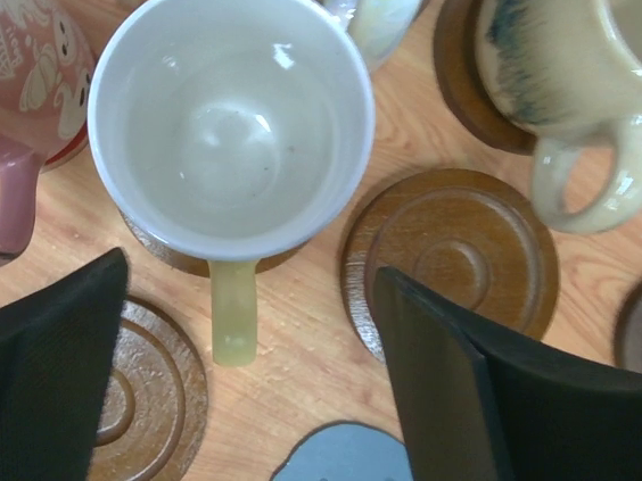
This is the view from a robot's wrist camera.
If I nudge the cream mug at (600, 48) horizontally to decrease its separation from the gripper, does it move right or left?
left

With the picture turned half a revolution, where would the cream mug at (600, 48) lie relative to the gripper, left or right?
left

